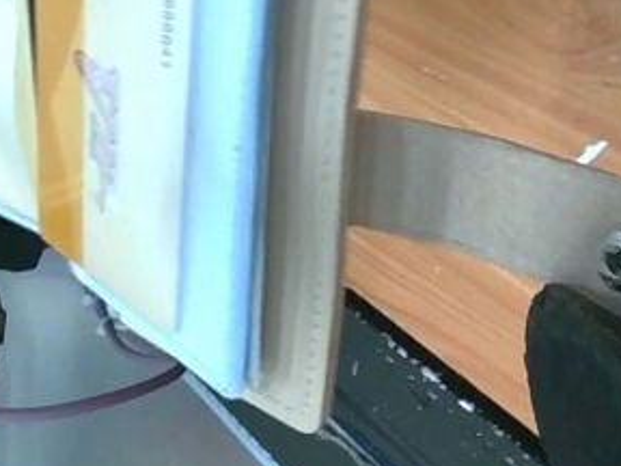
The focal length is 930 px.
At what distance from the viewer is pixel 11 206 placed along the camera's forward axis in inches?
9.02

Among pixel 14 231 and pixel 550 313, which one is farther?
pixel 14 231

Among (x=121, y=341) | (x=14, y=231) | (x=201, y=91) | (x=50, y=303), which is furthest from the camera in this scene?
(x=50, y=303)

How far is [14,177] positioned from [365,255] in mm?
245

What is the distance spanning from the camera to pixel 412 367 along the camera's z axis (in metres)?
0.434

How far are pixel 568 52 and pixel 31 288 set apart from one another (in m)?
0.554

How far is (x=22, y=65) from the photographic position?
0.203 meters

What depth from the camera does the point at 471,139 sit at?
0.144 meters

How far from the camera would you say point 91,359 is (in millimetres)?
698

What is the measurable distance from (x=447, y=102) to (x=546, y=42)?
5.6 cm

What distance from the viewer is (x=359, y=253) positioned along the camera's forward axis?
0.450 m

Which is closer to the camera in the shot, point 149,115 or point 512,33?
point 149,115

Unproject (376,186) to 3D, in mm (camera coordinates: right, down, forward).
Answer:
(11, -8, 154)

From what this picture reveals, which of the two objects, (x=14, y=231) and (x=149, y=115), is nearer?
(x=149, y=115)

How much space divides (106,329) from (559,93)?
0.417 metres

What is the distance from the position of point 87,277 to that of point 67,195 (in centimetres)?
2.0

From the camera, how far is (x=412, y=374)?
43.4 centimetres

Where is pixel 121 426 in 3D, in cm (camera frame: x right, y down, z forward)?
(-13.8, 14.0, 67.9)

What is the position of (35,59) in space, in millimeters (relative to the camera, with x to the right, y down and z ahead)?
(-60, -38, 200)

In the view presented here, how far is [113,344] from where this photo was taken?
66.4cm

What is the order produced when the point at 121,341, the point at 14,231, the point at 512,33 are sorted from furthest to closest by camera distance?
the point at 121,341 → the point at 14,231 → the point at 512,33

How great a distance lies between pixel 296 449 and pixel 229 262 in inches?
14.08

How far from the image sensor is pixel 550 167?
13.7 cm
